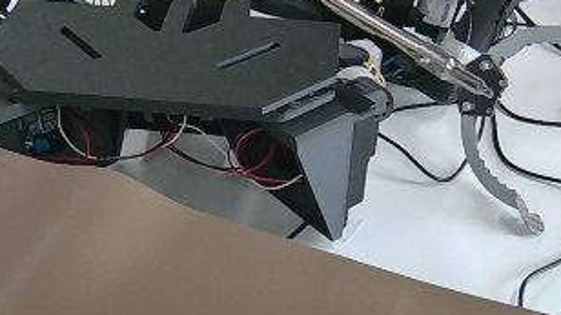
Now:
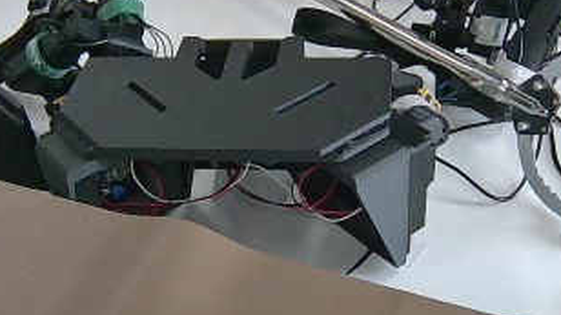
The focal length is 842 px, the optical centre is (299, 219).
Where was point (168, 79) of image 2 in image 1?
[104, 27]
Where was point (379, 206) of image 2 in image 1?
[319, 173]
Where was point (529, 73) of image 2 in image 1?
[476, 54]
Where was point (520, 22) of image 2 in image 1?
[469, 3]
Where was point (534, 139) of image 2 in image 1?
[477, 120]
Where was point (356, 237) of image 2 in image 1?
[292, 208]
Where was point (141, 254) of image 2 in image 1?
[63, 203]
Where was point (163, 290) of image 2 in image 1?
[85, 242]
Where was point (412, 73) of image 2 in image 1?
[358, 46]
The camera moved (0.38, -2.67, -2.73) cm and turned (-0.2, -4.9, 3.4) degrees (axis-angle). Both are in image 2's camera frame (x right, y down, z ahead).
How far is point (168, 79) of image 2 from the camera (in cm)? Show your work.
In image 1: (104, 27)
Lens distortion: small
With the camera's turn undone = (104, 27) rotated by (0.2, 4.9, -3.4) degrees = (168, 37)
Shift in y = 37 - 79 = -42 px
Pixels from centre = 37 - 219 = -182 px
Depth = (focal length * move down - pixels from centre * move ahead) / shift = (842 * (-2.67) - (-182) * (-2.73)) / (-42) = (-2248.14 - 496.86) / (-42) = -2745 / (-42) = 65.4 cm
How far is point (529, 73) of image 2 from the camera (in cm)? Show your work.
In image 1: (476, 54)
Lens distortion: small
With the camera's turn undone = (476, 54) rotated by (0.2, 4.9, -3.4) degrees = (542, 35)
Shift in y = 35 - 73 = -38 px
Pixels from centre = 35 - 219 = -184 px
Depth = (focal length * move down - pixels from centre * move ahead) / shift = (842 * (-2.67) - (-184) * (-2.73)) / (-38) = (-2248.14 - 502.32) / (-38) = -2750.46 / (-38) = 72.4 cm
